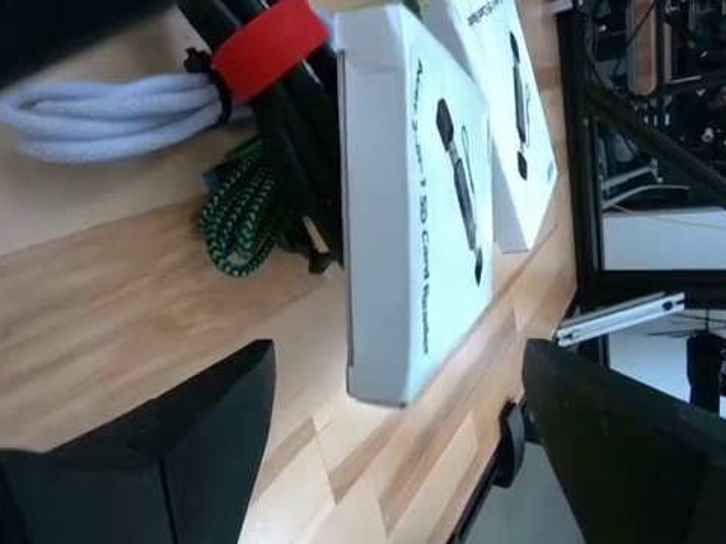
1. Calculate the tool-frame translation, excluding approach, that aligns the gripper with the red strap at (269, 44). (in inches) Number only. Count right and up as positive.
(-1.3, 2.7)
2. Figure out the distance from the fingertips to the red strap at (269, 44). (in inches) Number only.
3.3
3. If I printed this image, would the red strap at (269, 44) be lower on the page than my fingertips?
no
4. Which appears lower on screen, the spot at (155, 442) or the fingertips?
the spot at (155, 442)
